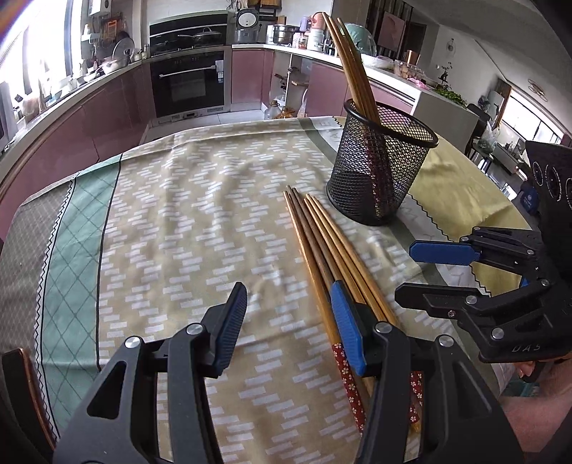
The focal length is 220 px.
The black oven @ (188, 83) — depth? Answer: 169.1 cm, roughly.
Need the closer of point (446, 294) and point (261, 100) to the camera. Answer: point (446, 294)
Find the depth of point (408, 64). Answer: Roughly 68.5 cm.
Give me the depth of point (194, 327). Answer: Maybe 7.6 cm.
What's the camera depth reading for point (137, 214)? Answer: 18.0 cm or so.
Point (241, 75) closer than point (305, 47)? Answer: No
